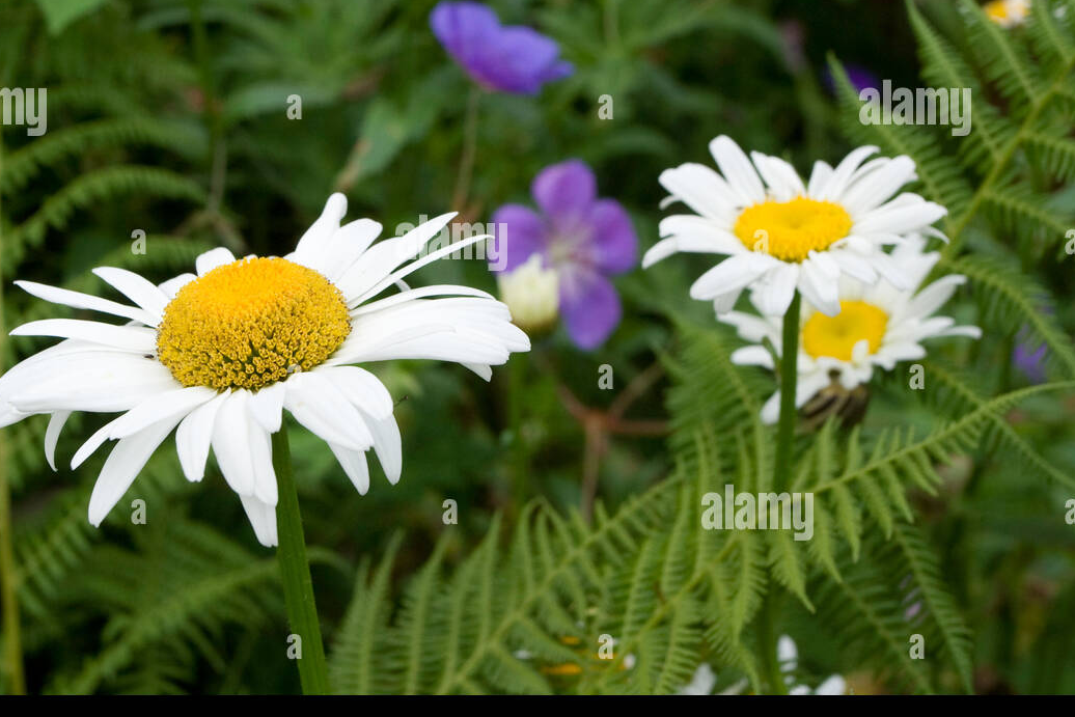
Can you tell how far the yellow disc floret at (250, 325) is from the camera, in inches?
Approximately 8.9 inches

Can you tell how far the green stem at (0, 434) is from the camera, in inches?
Approximately 13.8 inches

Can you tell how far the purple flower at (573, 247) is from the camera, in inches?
Approximately 15.7 inches

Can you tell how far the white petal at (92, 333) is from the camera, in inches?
Approximately 9.4 inches

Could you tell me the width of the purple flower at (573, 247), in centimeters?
Approximately 3.9 centimeters

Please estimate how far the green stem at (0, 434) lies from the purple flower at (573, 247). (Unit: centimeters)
Approximately 13.0 centimeters

